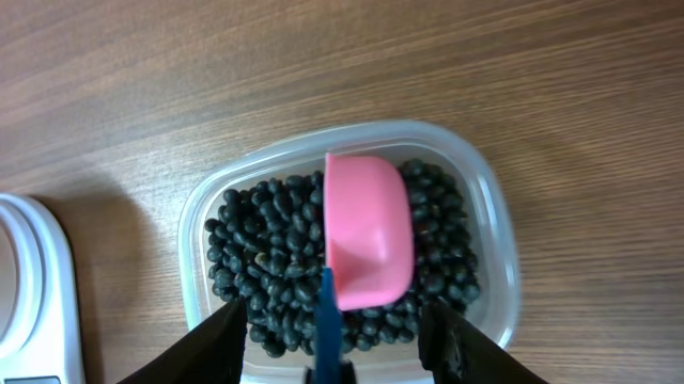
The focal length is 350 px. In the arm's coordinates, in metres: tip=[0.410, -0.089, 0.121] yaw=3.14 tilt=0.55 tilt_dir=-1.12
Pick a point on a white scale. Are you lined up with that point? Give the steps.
White scale: pixel (39, 310)
Where the gripper would land: (368, 285)
Gap right in the image: about -0.282 m
Gap up in the image: about -0.051 m
Image right, in the arm's axes = (cos(yaw), sin(yaw)) = (cos(3.14), sin(3.14)) = (-1.000, 0.002)
Image up, in the arm's axes = (-sin(yaw), cos(yaw)) = (-0.002, -1.000)
Move = gap right * image right + gap up * image up = -0.282 * (-1.000, 0.002) + (-0.051) * (-0.002, -1.000) = (0.282, 0.050) m
Target = tip + move = (0.410, -0.089) + (0.282, 0.050) = (0.692, -0.039) m
Distance to move = sqrt(0.282^2 + 0.050^2) = 0.286 m
Lined up (within 0.02 m)? 0.286 >= 0.02, so no
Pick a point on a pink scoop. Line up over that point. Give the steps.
Pink scoop: pixel (369, 235)
Where the gripper would land: (368, 285)
Gap right in the image: about 0.001 m
Gap up in the image: about 0.020 m
Image right, in the arm's axes = (cos(yaw), sin(yaw)) = (cos(3.14), sin(3.14)) = (-1.000, 0.002)
Image up, in the arm's axes = (-sin(yaw), cos(yaw)) = (-0.002, -1.000)
Move = gap right * image right + gap up * image up = 0.001 * (-1.000, 0.002) + 0.020 * (-0.002, -1.000) = (-0.001, -0.020) m
Target = tip + move = (0.410, -0.089) + (-0.001, -0.020) = (0.409, -0.109) m
Distance to move = sqrt((-0.001)^2 + (-0.020)^2) = 0.02002 m
Lined up before the move (within 0.02 m)? 0.02002 >= 0.02, so no
